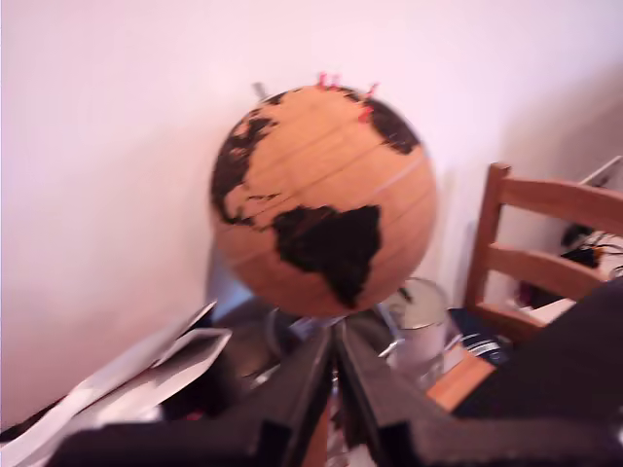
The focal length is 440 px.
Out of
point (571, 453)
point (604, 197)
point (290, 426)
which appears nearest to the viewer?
point (571, 453)

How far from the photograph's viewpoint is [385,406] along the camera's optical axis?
8.3cm

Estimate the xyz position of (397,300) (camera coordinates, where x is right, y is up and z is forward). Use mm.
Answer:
(115, -95, 610)

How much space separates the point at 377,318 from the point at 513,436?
1.771ft

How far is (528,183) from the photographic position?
0.75 m

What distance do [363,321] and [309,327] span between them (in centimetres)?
7.4

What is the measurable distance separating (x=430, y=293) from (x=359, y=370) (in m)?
0.54

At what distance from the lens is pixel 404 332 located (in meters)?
0.57

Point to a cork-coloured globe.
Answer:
[321, 195]

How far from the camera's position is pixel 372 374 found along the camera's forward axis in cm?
9.6

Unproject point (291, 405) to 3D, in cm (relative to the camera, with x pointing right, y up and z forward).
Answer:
(-0.4, -3.3, 8.5)

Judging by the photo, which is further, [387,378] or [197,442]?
[387,378]

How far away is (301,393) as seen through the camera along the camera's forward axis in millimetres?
89

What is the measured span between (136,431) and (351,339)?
0.07m

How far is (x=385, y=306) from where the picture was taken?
0.60 m

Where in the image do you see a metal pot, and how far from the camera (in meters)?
(421, 311), 0.587 meters

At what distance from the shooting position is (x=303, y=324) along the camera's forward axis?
598mm

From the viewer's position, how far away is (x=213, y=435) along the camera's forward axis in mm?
56

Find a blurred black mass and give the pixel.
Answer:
(560,374)

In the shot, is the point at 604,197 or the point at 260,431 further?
the point at 604,197
